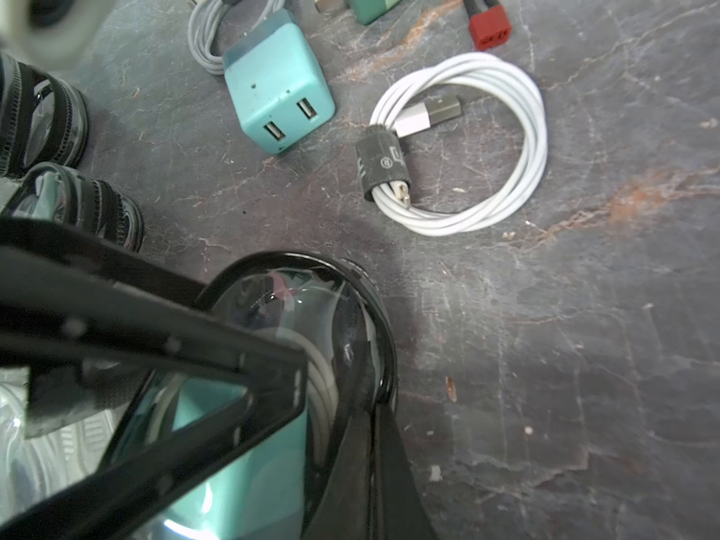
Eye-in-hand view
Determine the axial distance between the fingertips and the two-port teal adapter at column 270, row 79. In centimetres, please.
8.6
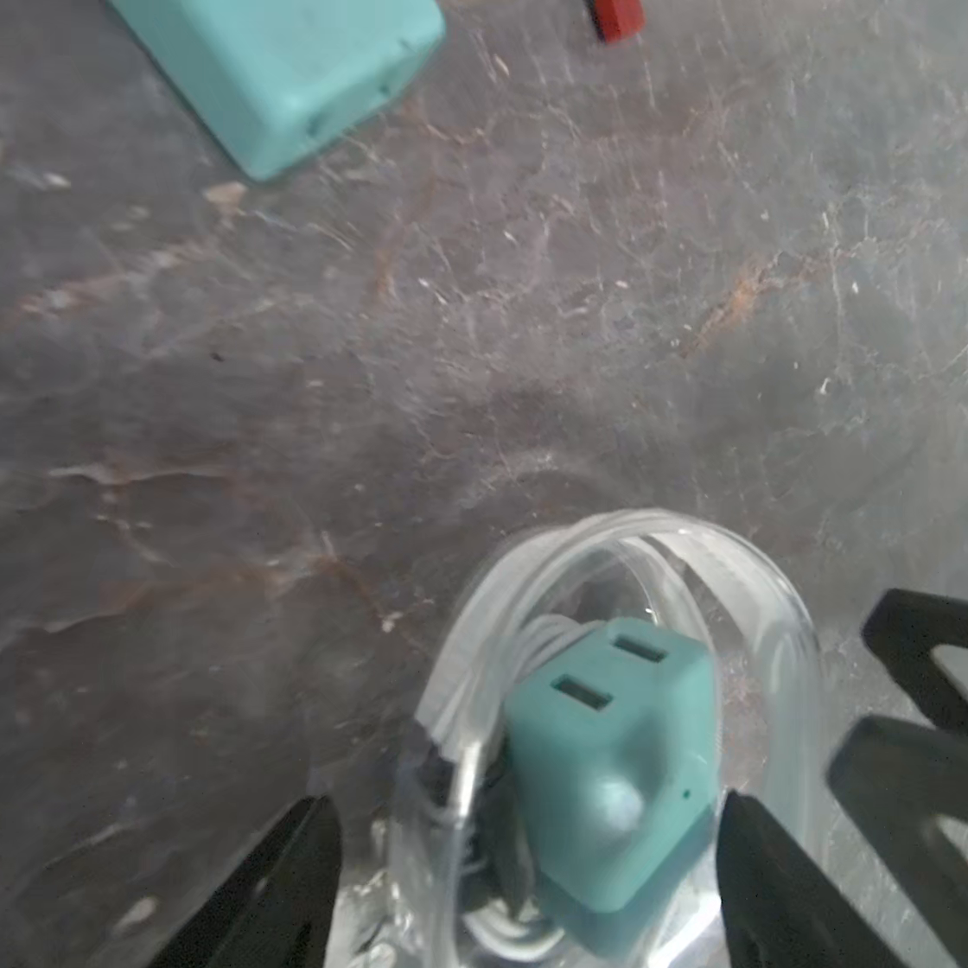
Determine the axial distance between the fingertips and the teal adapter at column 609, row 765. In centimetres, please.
0.7
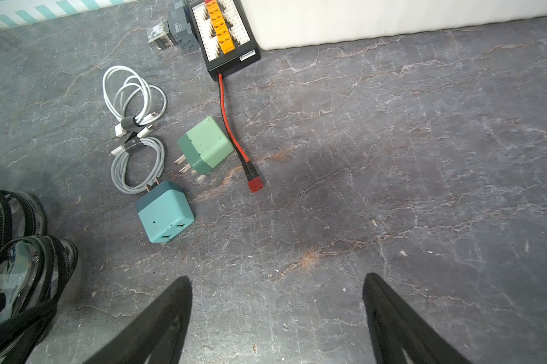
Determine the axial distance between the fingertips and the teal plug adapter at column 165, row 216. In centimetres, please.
9.7
